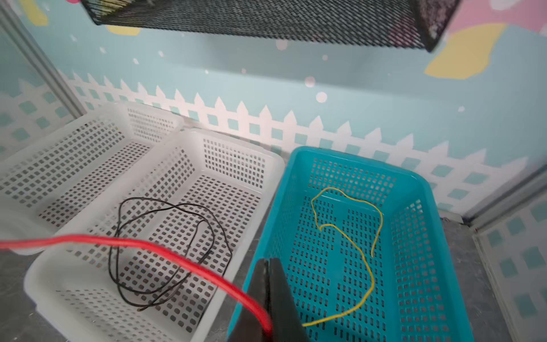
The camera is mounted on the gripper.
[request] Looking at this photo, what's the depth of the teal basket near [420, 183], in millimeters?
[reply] 370 mm
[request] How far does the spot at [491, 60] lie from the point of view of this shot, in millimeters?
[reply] 285 mm
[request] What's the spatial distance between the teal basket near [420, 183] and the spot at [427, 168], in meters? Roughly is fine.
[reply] 0.09 m
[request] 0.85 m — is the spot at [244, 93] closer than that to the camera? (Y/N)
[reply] Y
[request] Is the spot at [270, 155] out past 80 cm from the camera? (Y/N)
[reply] N
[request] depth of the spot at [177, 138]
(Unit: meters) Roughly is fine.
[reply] 0.45 m
